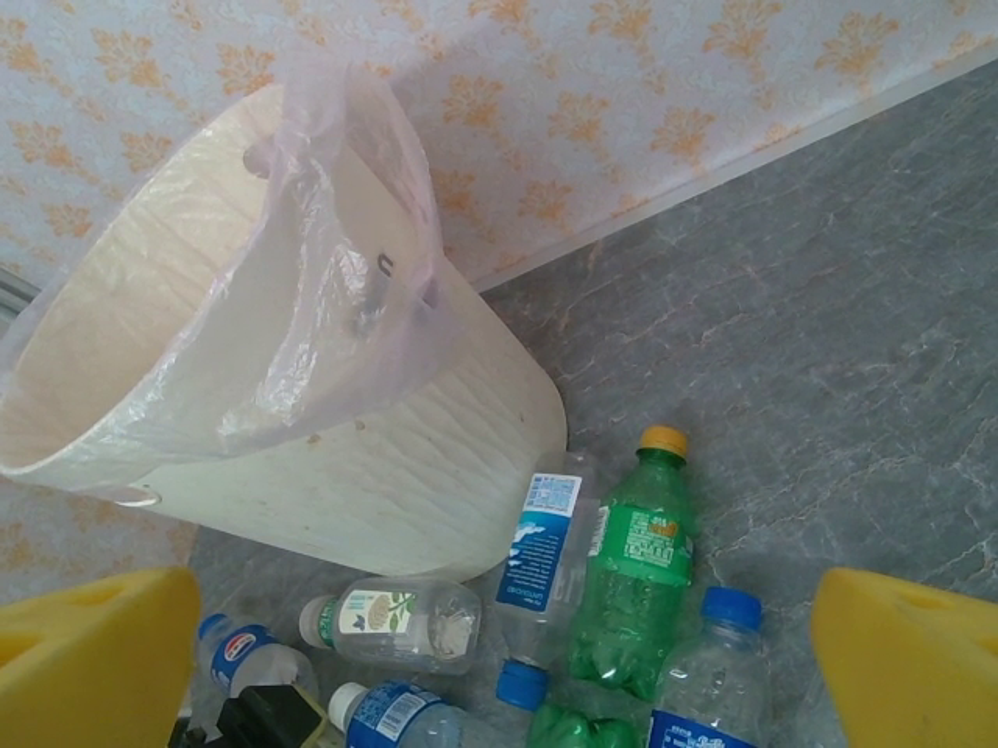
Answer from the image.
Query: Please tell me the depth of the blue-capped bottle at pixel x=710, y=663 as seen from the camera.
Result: Close to 313 millimeters.
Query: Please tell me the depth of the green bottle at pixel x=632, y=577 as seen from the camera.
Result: Close to 347 millimeters.
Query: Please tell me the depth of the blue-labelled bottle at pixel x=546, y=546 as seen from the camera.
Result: Close to 389 millimeters.
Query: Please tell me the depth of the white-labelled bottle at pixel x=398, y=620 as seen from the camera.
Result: Close to 412 millimeters.
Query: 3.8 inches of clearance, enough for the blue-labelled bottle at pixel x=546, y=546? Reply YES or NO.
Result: YES
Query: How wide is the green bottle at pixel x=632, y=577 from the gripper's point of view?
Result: Close to 57 millimeters.
